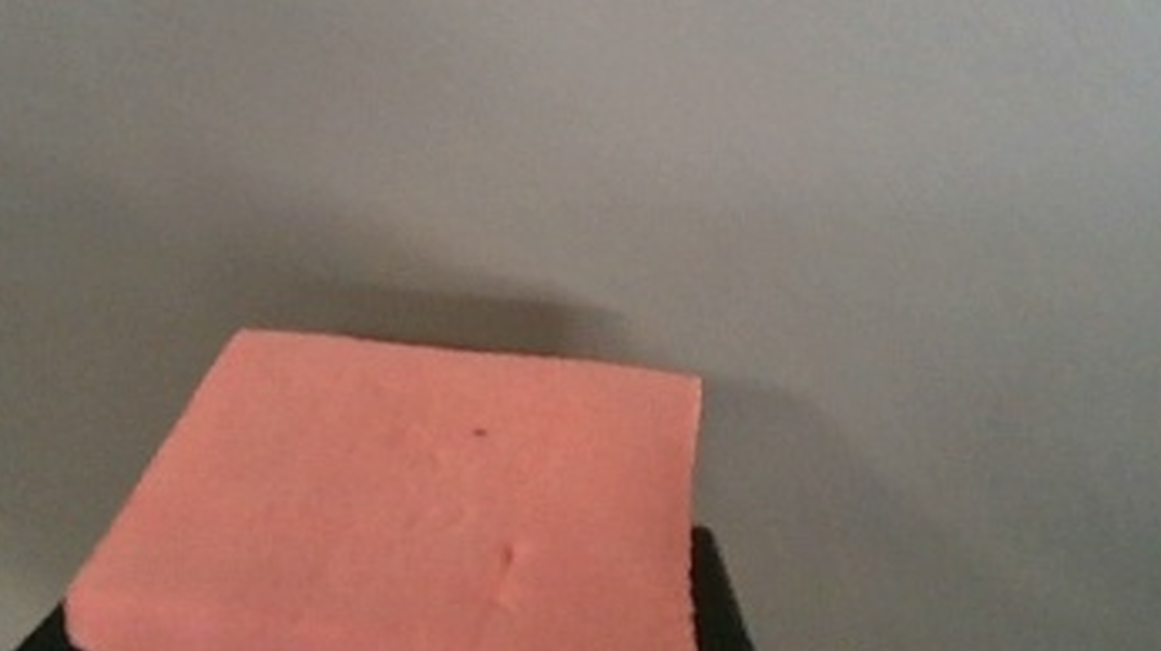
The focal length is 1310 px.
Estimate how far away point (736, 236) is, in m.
0.18
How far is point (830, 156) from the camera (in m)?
0.18
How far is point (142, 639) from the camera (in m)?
0.12
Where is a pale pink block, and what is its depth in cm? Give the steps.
Position in the image: (387, 625)
Opposite edges: (72, 630), (689, 630)
Span in pixels = 689 - 72 = 617 px
Actual span: about 5.7 cm
Distance from the camera = focal length * actual span / span in pixels = 1310 * 5.7 / 617 = 12.1 cm
